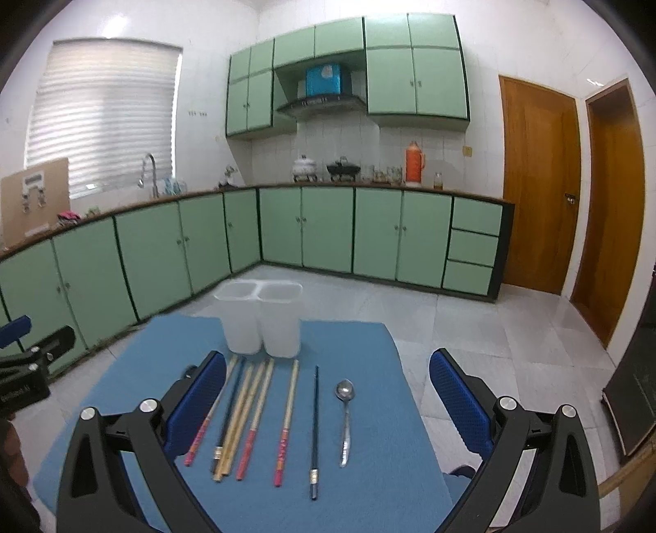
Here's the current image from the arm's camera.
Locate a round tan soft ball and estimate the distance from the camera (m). No round tan soft ball in view, so I can't say.
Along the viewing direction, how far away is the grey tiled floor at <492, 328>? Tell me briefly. From the viewpoint of this photo, the grey tiled floor at <492, 328> is 1.35 metres away.
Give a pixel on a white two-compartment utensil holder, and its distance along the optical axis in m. <262, 320>, 0.40 metres
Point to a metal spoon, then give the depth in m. <345, 417>, 0.31 metres
